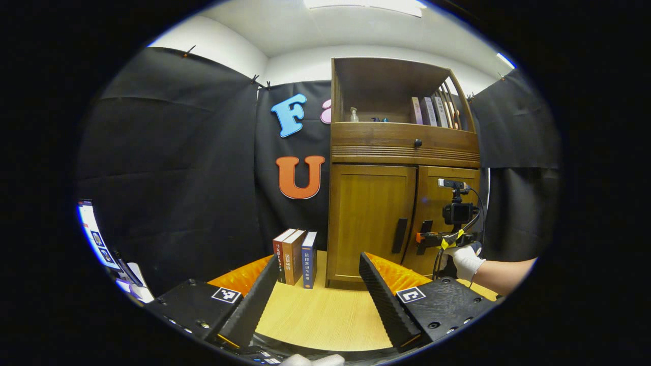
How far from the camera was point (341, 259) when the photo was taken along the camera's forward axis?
1.733 feet

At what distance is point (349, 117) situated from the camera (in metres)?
0.807

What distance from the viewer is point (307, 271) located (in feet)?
1.793

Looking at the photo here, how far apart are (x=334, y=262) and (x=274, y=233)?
0.665 meters

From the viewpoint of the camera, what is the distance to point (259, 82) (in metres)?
0.995

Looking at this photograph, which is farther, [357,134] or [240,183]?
[240,183]

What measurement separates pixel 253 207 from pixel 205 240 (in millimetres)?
402

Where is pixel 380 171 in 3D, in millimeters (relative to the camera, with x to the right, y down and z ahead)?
(175, -48, 475)

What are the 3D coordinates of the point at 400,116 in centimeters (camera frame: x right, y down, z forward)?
(43.6, -44.5, 77.2)

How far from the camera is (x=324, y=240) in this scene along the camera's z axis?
1.009 m

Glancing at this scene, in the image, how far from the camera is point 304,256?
54.1 centimetres

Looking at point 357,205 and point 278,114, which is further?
point 278,114

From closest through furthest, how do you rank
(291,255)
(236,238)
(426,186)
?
(426,186)
(291,255)
(236,238)

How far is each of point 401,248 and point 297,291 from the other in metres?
0.453

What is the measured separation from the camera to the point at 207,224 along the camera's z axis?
67.0 centimetres

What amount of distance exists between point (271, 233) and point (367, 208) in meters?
0.833

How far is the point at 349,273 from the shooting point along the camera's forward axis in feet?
1.723

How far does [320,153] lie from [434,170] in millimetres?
693

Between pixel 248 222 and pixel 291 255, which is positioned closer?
pixel 291 255

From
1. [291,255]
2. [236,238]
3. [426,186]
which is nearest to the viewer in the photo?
[426,186]

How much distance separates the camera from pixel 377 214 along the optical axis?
1.596 feet

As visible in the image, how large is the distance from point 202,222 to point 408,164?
94.7cm

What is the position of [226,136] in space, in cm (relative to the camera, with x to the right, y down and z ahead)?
(-55.9, -31.5, 77.6)
